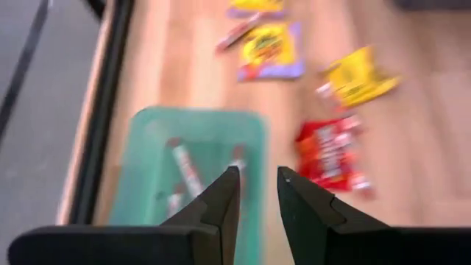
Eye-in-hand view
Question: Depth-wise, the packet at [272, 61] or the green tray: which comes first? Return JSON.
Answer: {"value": "green tray"}

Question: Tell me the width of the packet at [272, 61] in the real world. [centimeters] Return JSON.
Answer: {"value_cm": 7.7}

